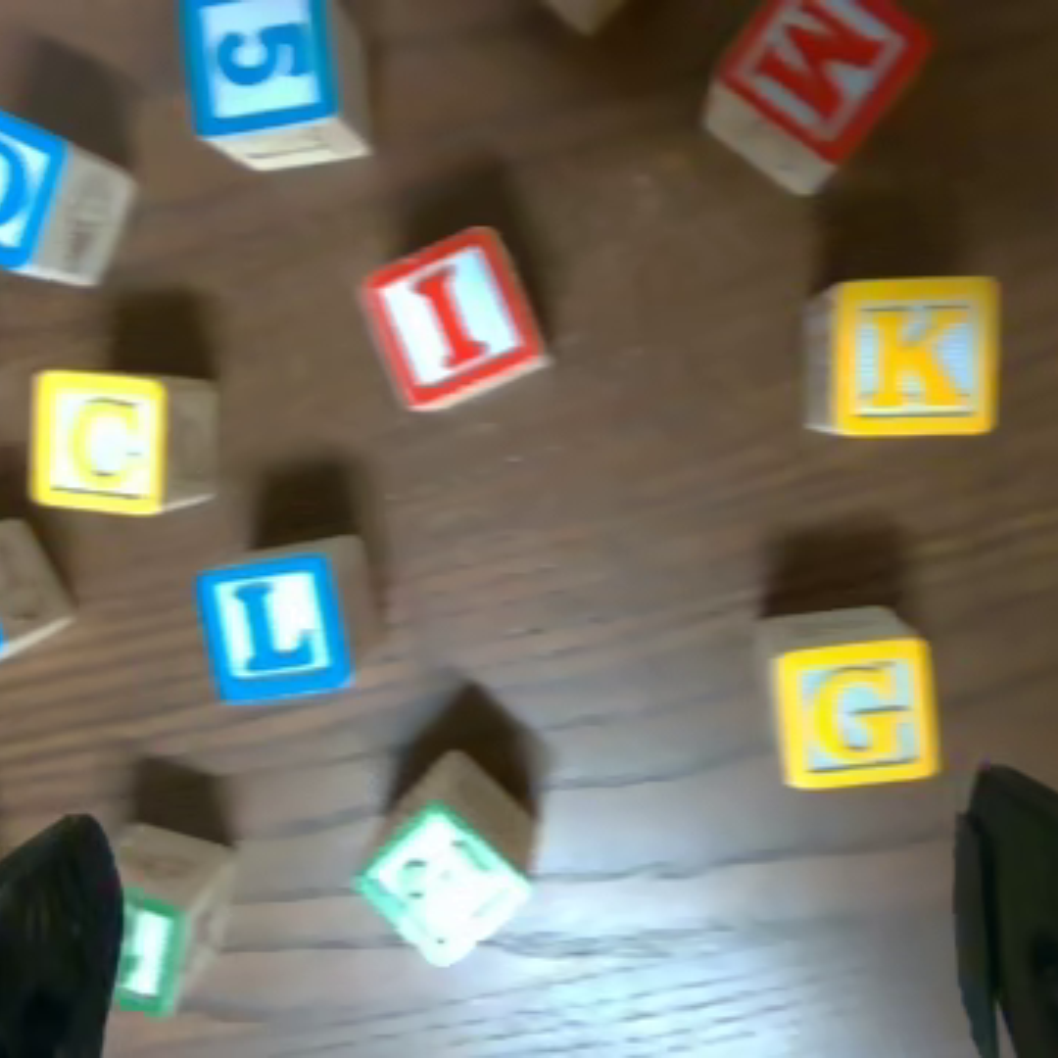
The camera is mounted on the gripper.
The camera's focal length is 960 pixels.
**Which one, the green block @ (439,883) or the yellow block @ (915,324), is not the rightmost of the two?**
the green block

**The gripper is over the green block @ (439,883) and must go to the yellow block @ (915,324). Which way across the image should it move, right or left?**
right

